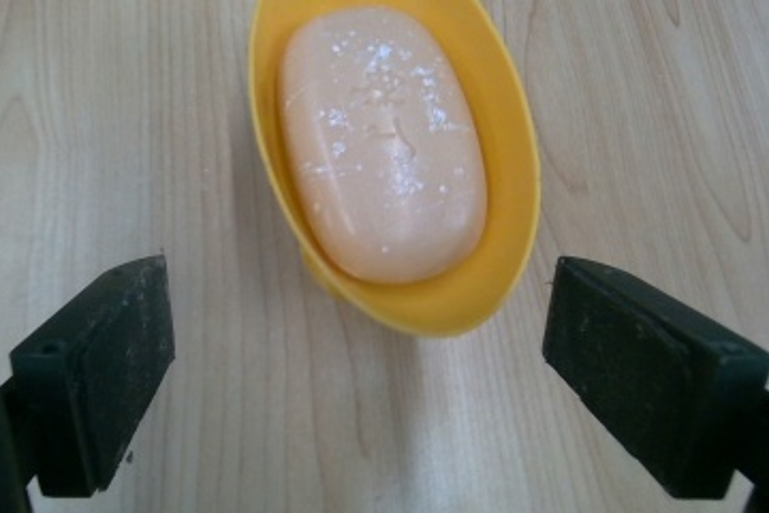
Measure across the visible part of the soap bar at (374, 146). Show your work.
Physical size ≈ 5.4 cm
Endpoints: (294, 173), (468, 115)
Size in the image = √((468 - 294)² + (173 - 115)²) = 183 px
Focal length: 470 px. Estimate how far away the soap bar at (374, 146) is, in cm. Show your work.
Depth = focal length · physical size / size in the image = 470 · 5.4 / 183 = 13.9 cm
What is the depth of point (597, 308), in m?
0.080
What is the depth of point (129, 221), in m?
0.177
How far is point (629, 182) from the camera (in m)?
0.186
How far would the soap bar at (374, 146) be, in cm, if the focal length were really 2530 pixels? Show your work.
Depth = focal length · physical size / size in the image = 2530 · 5.4 / 183 = 74.7 cm
